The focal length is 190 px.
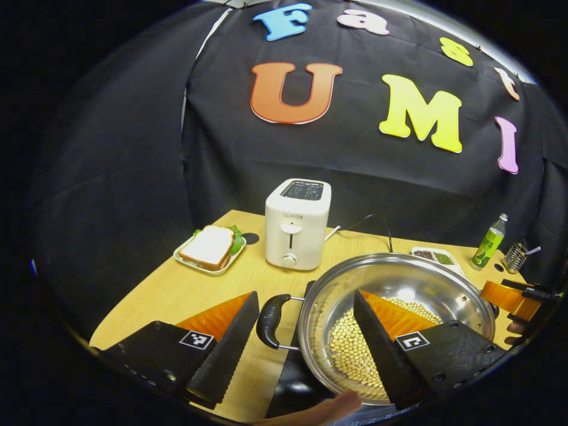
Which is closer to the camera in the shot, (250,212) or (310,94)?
(310,94)

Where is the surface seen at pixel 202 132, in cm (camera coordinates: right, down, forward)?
(-30.2, -32.4, 57.7)

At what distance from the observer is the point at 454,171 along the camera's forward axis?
0.45 meters

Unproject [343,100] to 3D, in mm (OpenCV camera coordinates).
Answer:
(175, -416, 489)

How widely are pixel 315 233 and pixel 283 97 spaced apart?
1.679 feet

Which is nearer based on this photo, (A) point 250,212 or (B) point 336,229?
(B) point 336,229

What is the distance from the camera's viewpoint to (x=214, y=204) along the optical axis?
68.5 cm

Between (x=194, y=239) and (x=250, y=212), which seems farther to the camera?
(x=250, y=212)

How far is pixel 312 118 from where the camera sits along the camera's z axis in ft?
1.74

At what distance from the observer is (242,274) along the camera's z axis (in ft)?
1.12

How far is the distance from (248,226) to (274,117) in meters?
0.40

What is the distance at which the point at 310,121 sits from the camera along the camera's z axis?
53.4 cm

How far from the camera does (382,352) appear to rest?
6.0cm

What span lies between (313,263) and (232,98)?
0.64m

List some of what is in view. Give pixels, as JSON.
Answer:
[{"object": "induction cooktop", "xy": [296, 384]}, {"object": "handle", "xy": [270, 320]}]

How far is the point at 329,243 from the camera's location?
1.553 ft

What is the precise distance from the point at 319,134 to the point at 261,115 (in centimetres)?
20.3

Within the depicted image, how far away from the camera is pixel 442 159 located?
0.46m
